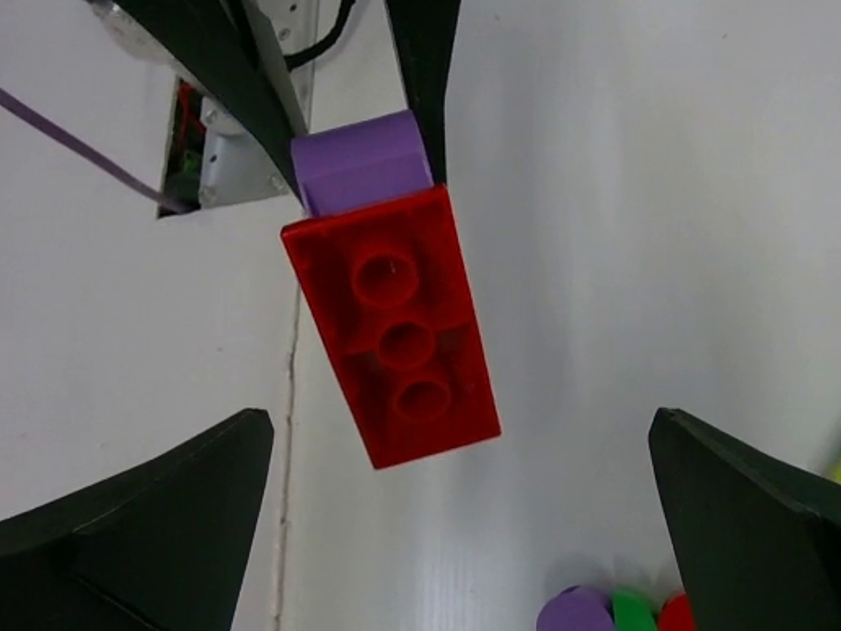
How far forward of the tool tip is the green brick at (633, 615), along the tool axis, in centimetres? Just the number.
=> 1.5
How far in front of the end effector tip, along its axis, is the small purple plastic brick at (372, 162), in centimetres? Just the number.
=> 5.4
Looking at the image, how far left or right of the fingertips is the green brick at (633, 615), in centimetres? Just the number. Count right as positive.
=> +7.9
